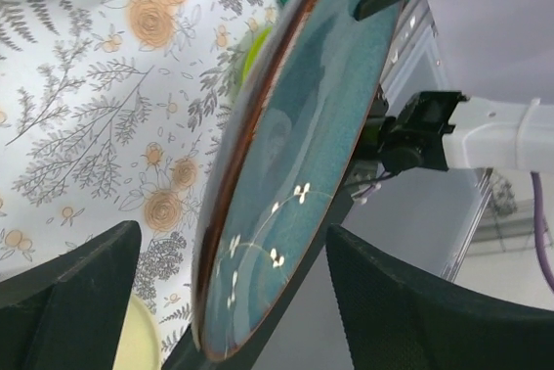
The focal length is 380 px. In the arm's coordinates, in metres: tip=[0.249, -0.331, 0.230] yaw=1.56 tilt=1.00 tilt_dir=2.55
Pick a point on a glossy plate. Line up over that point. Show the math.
Glossy plate: pixel (303, 104)
Going straight down, the gripper lands at: (66, 186)
Gap right in the image ≈ 0.075 m
Gap up in the image ≈ 0.056 m
Image right, in the arm's axes = (cos(yaw), sin(yaw)) = (cos(1.56), sin(1.56)) = (0.011, 1.000)
Image up, in the arm's axes = (-sin(yaw), cos(yaw)) = (-1.000, 0.011)
Move = gap right · image right + gap up · image up = 0.075 · (0.011, 1.000) + 0.056 · (-1.000, 0.011) = (-0.055, 0.076) m
Target = tip + move = (0.249, -0.331) + (-0.055, 0.076) = (0.194, -0.255) m
Length of the move = √((-0.055)² + 0.076²) = 0.094 m
Lined up before the move (within 0.02 m)? 0.094 ≥ 0.02, so no
